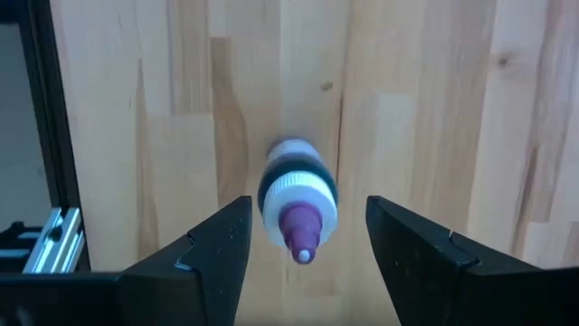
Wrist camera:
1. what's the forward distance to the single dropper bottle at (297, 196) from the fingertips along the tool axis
The single dropper bottle at (297, 196): 0.2 in.
